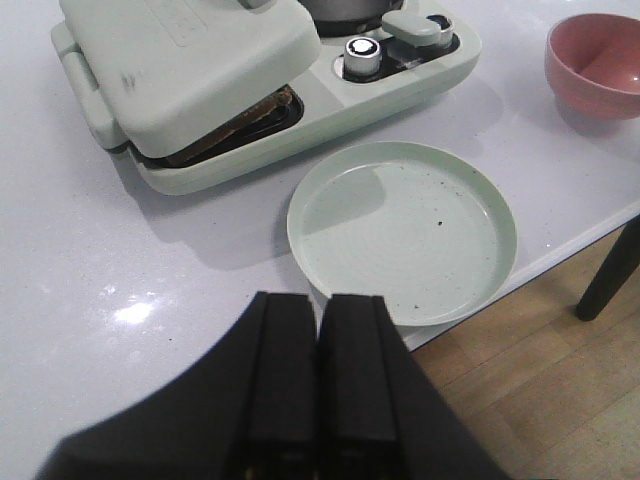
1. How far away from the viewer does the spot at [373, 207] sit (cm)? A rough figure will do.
43 centimetres
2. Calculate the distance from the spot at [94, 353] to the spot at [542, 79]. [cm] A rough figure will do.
51 centimetres
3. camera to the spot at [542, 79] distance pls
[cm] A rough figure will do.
54 centimetres
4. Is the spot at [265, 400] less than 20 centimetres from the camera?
yes
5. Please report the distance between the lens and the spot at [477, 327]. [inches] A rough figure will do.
47 inches
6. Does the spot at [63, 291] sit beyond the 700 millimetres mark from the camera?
no
